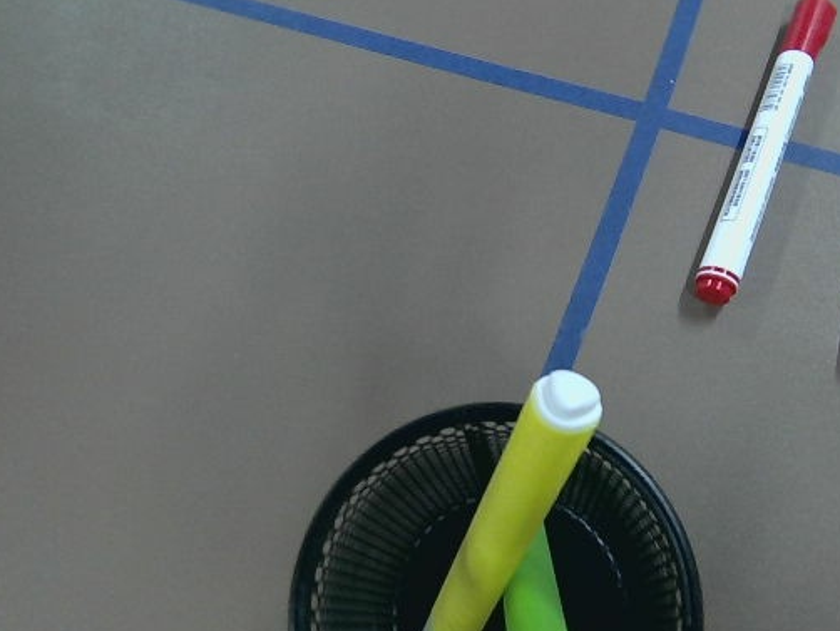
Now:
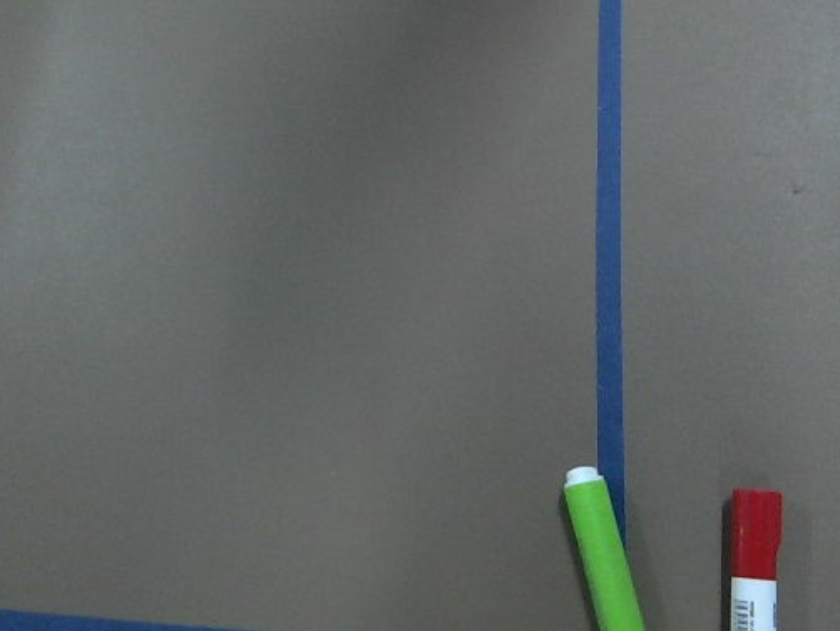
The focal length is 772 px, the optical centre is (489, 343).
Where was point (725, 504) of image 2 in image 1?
[785, 22]
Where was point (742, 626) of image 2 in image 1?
[778, 80]
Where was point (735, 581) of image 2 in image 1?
[782, 54]
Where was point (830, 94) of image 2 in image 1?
out of view
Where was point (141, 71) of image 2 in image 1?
out of view
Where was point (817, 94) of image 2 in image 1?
out of view
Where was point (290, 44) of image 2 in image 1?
out of view
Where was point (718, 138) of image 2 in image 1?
out of view
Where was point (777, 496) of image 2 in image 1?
[835, 8]
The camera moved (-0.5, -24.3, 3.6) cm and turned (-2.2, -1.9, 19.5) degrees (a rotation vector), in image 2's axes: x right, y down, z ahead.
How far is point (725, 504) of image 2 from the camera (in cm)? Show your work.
Same point in image 1: (785, 22)
Lens distortion: small
Corrected for the turn = (785, 22) rotated by (2.2, 1.9, -19.5) degrees = (686, -105)
Disparity in y = -105 - 504 = -609 px
Pixels from centre = -105 - 343 = -448 px
Depth = (focal length × move down - pixels from centre × move ahead) / disparity = (772 × (-24.3) - (-448) × 3.6) / (-609) = (-18759.6 - (-1612.8)) / (-609) = -17146.8 / (-609) = 28.2 cm
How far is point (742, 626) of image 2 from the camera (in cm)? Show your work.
Same point in image 1: (778, 80)
Lens distortion: small
Corrected for the turn = (778, 80) rotated by (2.2, 1.9, -19.5) degrees = (699, -45)
Disparity in y = -45 - 626 = -671 px
Pixels from centre = -45 - 343 = -388 px
Depth = (focal length × move down - pixels from centre × move ahead) / disparity = (772 × (-24.3) - (-388) × 3.6) / (-671) = (-18759.6 - (-1396.8)) / (-671) = -17362.8 / (-671) = 25.9 cm
